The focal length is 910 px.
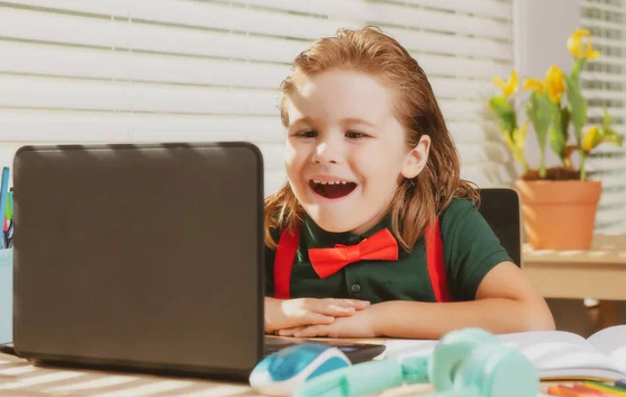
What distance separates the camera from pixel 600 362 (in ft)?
2.44

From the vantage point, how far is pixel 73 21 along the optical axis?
1605 millimetres

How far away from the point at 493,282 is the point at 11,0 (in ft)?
3.03

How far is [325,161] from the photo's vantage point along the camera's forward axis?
3.63 ft

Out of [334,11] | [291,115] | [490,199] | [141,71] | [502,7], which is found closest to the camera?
[291,115]

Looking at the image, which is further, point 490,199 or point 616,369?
point 490,199

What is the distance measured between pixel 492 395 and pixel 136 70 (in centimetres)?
129

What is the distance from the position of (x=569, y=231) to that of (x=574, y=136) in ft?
1.58

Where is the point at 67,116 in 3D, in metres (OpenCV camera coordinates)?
(-0.43, -0.15, 1.60)

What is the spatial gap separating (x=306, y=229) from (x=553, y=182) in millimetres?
1220

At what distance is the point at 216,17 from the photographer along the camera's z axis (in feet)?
6.13

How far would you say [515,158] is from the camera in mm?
2549

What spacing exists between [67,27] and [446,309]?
879mm

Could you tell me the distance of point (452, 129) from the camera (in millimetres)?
2549

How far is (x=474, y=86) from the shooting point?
8.66ft

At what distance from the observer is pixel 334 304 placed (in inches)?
41.6

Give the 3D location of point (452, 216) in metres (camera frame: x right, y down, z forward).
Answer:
(0.20, 0.03, 1.27)

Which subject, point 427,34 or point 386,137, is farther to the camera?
point 427,34

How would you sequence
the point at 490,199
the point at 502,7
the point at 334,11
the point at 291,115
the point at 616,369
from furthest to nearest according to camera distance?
the point at 502,7 > the point at 334,11 > the point at 490,199 > the point at 291,115 > the point at 616,369

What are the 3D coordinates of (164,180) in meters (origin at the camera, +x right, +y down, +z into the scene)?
(-0.13, -0.02, 0.80)

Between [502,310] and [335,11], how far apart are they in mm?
1209

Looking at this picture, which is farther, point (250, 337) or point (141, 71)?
point (141, 71)

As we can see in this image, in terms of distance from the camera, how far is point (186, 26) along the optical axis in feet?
5.99
